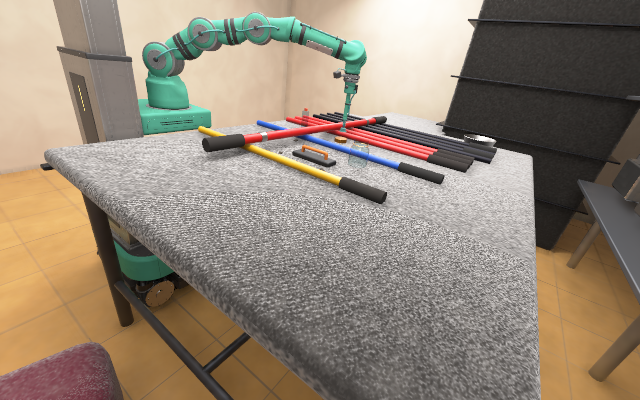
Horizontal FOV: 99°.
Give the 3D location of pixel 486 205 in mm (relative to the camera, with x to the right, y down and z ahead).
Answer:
(482, 16, 797)

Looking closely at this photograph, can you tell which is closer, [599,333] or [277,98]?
[599,333]

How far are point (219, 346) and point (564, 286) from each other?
197.1cm

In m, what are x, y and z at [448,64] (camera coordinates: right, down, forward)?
(1.320, -1.392, 2.826)

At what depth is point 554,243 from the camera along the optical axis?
6.481ft

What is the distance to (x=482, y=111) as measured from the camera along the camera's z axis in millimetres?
1984

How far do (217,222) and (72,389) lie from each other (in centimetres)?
53.3

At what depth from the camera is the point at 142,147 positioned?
87.8 centimetres

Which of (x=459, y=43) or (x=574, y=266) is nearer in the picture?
(x=574, y=266)

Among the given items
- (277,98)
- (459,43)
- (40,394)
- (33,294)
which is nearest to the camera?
(40,394)

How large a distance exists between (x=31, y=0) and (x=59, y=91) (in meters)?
0.58

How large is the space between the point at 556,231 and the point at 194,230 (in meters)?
2.39

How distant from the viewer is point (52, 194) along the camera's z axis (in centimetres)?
189.1

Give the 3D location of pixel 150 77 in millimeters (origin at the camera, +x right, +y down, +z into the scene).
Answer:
(-660, -477, 1071)

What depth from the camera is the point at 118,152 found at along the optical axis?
32.14 inches

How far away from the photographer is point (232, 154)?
0.92 meters

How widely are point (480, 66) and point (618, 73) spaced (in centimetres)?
70.7

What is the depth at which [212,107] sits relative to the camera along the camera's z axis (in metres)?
3.25

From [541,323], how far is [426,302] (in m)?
1.42

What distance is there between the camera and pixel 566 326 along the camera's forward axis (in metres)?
1.38

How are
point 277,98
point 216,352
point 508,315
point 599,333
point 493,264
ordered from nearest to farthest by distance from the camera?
point 508,315
point 493,264
point 216,352
point 599,333
point 277,98

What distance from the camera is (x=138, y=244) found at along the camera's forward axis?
3.730ft

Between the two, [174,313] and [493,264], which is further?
[174,313]
